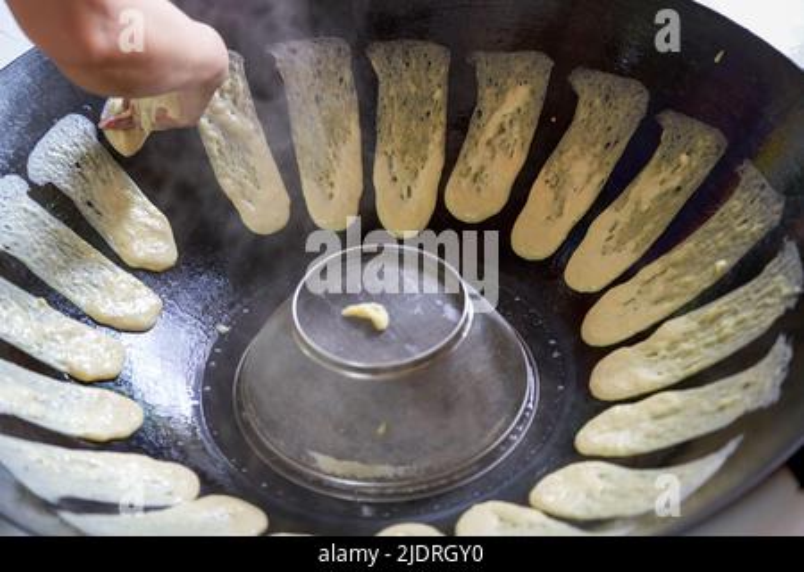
What's the overall length of the flatbread stick at (685, 410)? Roughly is fine. -> 17 centimeters.
Quick one: depth of the flatbread stick at (685, 410)? Roughly is fine. -> 118 centimeters.
